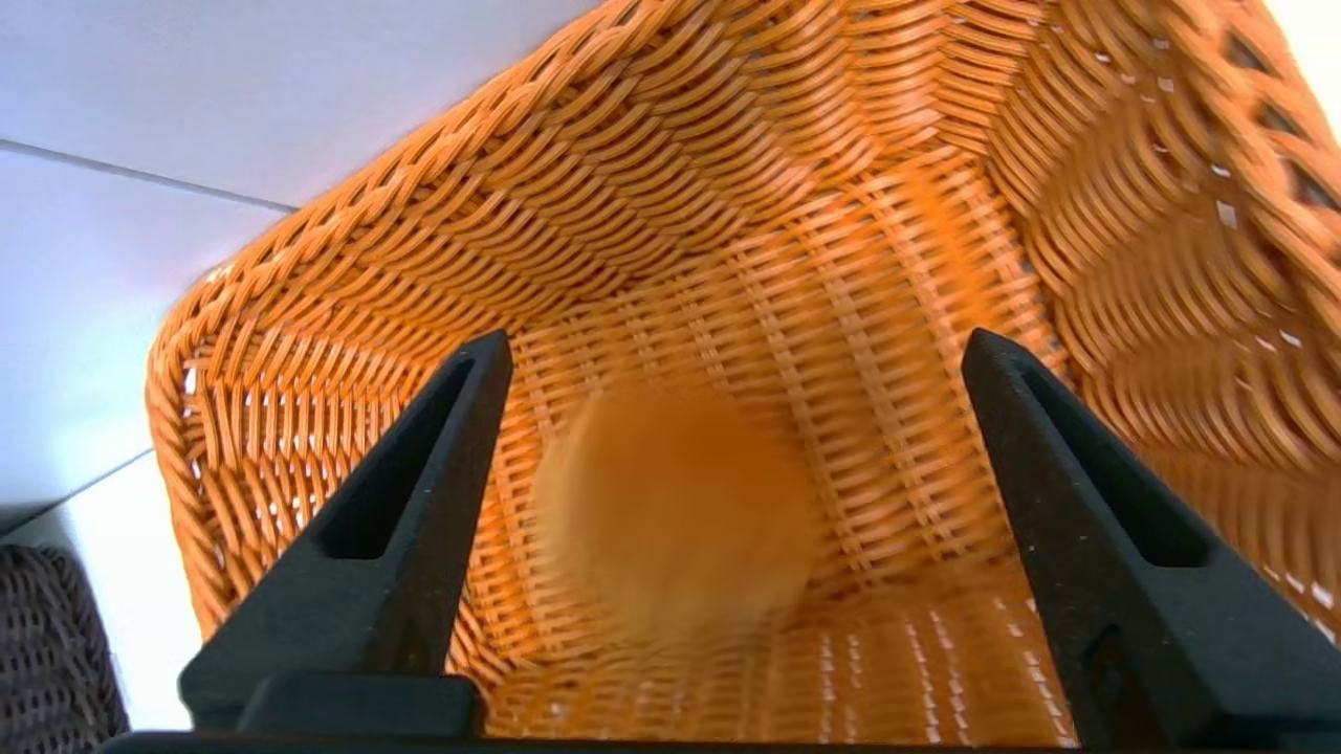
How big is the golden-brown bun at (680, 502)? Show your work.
Real size ≈ 9.0 cm
Edge pixels: (680, 386), (680, 659)
Size in pixels = 659 - 386 = 273 px
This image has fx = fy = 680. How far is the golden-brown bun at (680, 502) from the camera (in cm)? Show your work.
Distance from the camera = focal length × real size / size in pixels = 680 × 9.0 / 273 = 22.4 cm
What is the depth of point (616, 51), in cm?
15.0
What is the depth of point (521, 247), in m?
0.212
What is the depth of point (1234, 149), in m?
0.117
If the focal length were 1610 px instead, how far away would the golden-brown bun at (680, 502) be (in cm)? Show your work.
Distance from the camera = focal length × real size / size in pixels = 1610 × 9.0 / 273 = 53.1 cm
